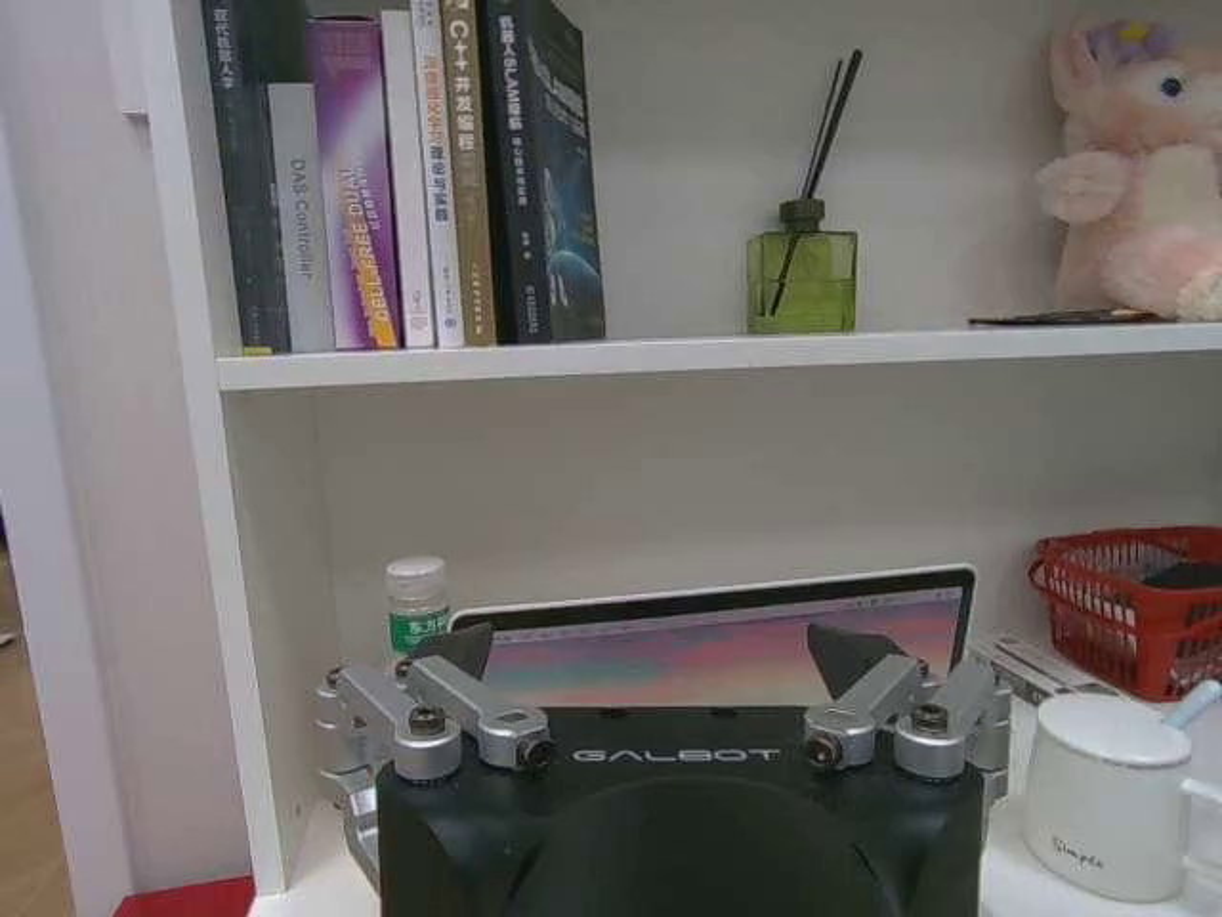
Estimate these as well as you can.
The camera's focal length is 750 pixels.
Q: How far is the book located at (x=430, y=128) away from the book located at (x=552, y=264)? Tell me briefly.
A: About 4.5 inches, straight-line.
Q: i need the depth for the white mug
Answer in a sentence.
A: It's about 17.7 inches away.
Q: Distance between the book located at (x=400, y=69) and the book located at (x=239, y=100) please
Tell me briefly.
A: About 3.8 inches, straight-line.
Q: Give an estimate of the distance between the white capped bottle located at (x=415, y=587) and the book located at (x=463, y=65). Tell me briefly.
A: Looks like 12.8 inches.
